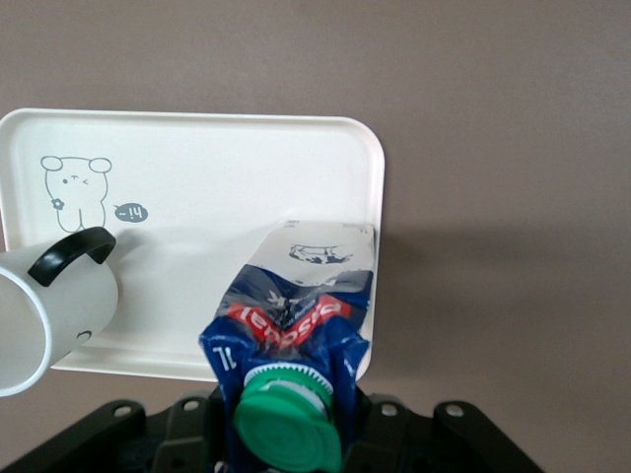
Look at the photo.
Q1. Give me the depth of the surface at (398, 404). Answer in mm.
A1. 115 millimetres.

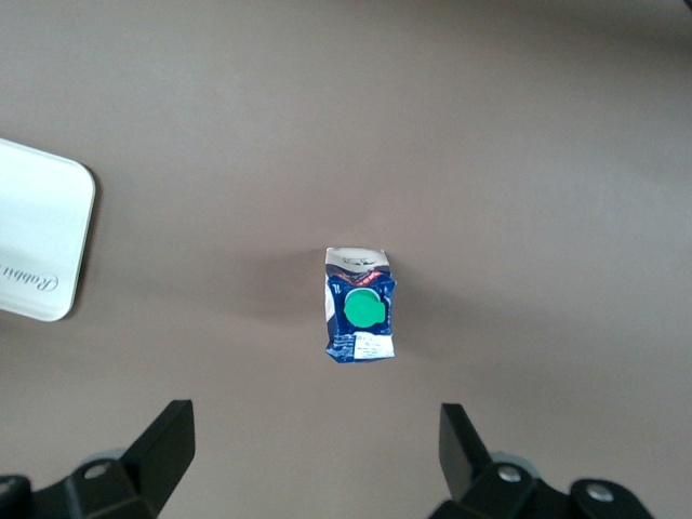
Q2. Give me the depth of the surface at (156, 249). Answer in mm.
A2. 555 millimetres.

